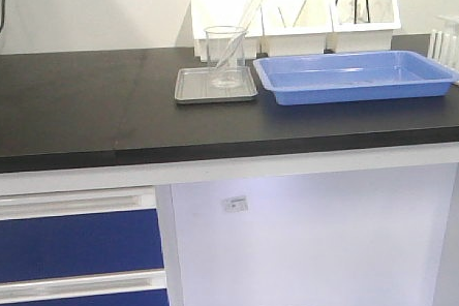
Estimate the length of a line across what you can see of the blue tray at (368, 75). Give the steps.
Actual size ≈ 32.5 cm
Edges: (262, 82), (452, 70)
Size in pixels = √((452 − 262)² + (82 − 70)²) = 190 px
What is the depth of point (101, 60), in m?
1.194
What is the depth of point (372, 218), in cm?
121.8
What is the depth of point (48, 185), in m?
0.714
